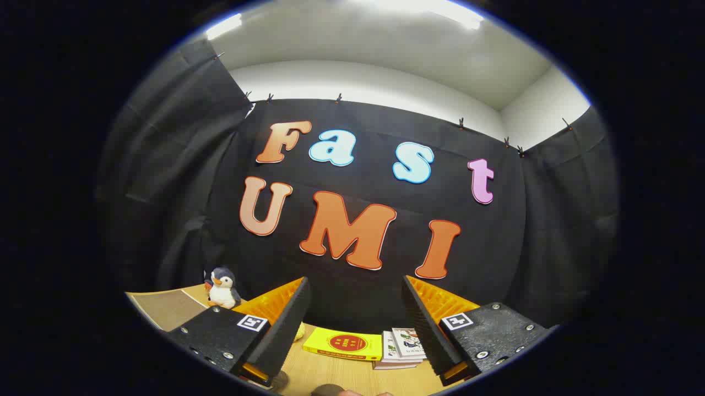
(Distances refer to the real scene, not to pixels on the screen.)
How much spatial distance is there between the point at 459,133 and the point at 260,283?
1.449 m

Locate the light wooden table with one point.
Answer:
(330, 373)

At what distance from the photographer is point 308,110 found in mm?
992

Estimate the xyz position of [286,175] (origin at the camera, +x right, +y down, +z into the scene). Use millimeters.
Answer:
(-373, -174, 865)

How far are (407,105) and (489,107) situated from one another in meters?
0.969

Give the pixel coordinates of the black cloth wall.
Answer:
[358, 297]

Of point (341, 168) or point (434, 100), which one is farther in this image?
point (434, 100)

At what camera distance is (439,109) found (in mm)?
1101

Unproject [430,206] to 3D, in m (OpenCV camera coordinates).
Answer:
(0.321, 0.007, 0.776)

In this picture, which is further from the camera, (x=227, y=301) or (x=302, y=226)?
(x=302, y=226)

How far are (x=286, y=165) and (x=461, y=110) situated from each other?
141.4 cm

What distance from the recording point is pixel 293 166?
0.876 metres

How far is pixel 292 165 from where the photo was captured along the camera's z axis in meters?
0.878

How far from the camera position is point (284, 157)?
35.45 inches

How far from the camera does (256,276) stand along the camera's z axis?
738 millimetres

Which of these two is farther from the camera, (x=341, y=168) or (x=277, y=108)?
(x=277, y=108)

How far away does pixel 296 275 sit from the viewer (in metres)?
0.722

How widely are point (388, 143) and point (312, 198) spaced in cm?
49.2

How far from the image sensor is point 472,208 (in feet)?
2.519
